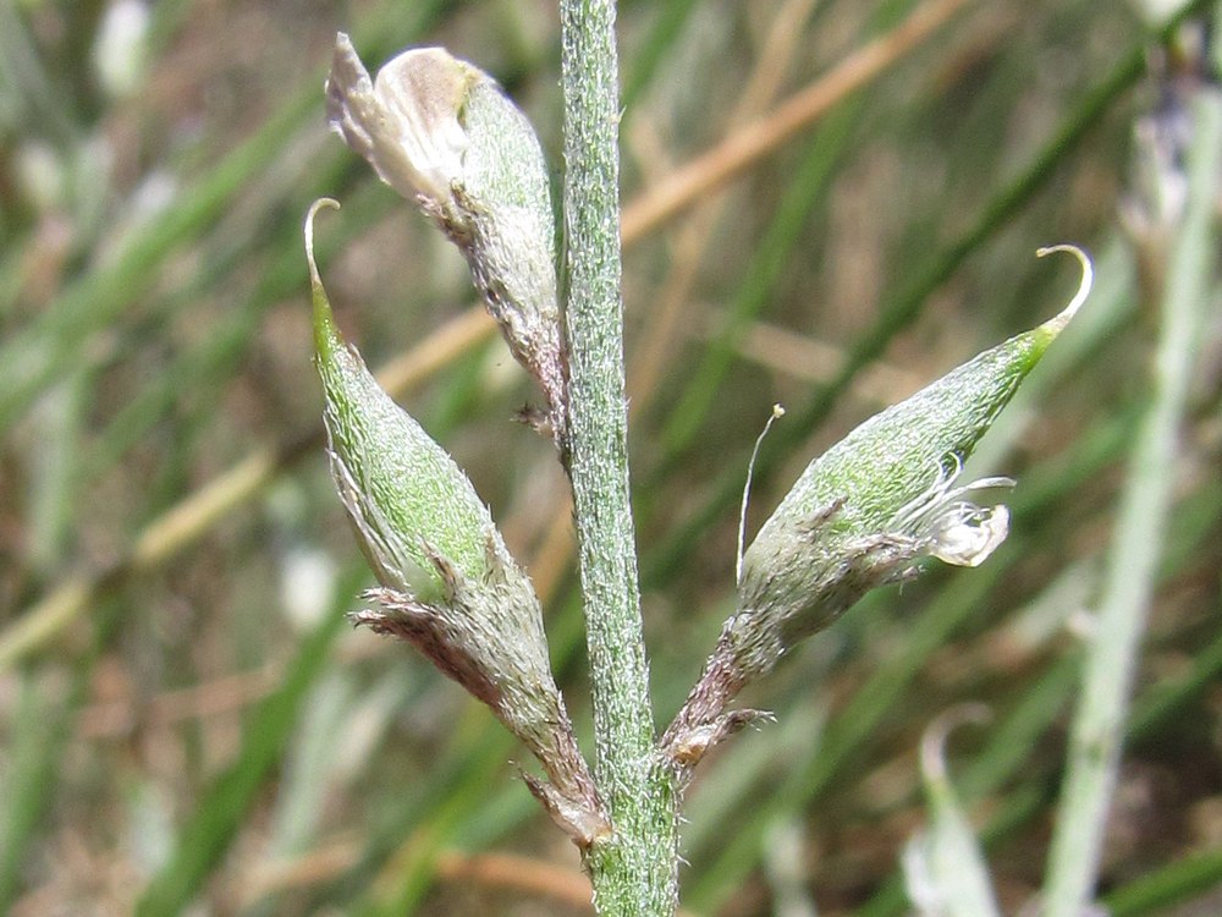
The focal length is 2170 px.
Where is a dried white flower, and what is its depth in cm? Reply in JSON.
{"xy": [403, 116], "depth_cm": 4.8}
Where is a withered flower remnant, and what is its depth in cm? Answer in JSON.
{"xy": [466, 187], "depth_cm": 4.7}
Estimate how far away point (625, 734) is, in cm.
4.3
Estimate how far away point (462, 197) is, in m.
0.047
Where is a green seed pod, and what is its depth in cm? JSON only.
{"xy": [442, 566], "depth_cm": 4.4}
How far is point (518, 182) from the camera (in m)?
0.047
